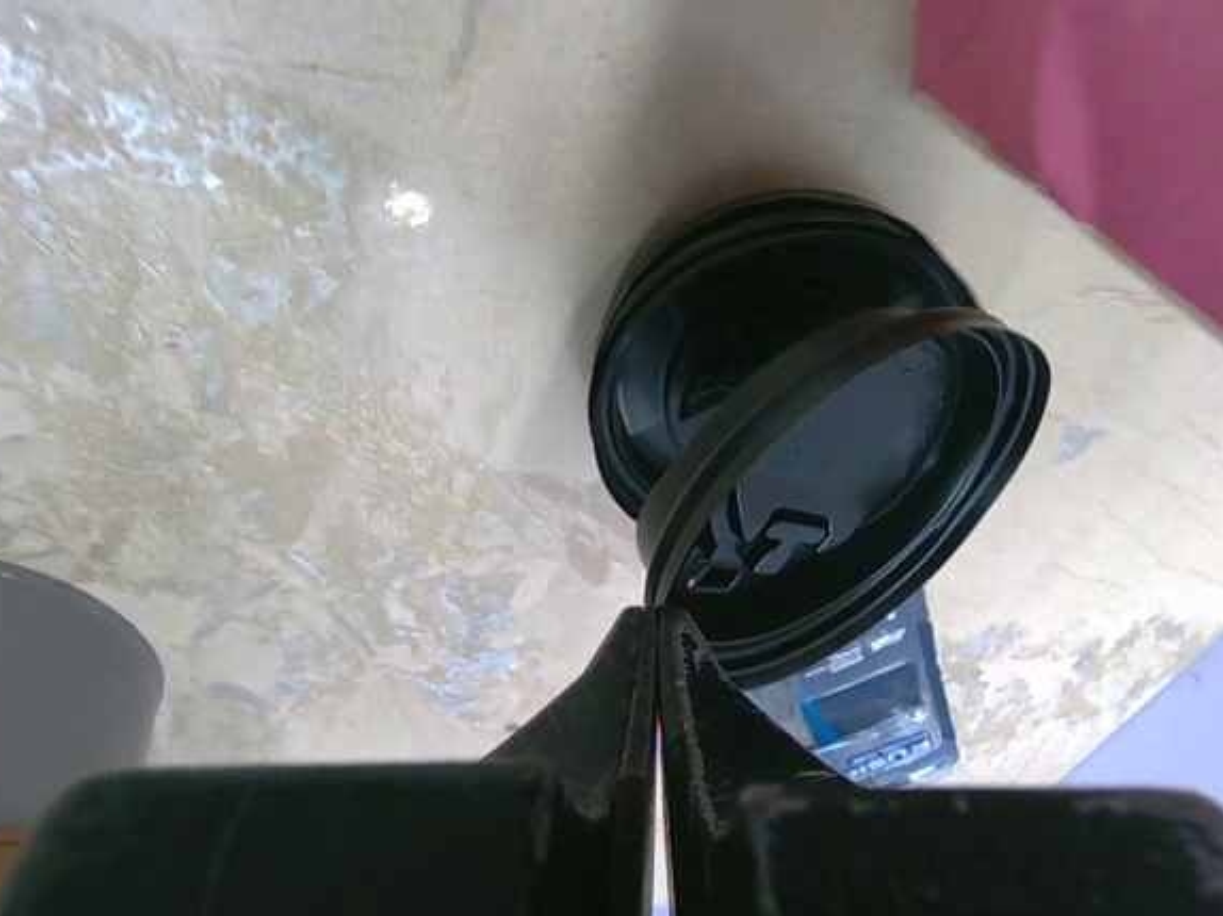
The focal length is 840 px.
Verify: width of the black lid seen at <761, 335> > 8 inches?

Nope

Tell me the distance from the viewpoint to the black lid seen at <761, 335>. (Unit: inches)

About 7.4 inches

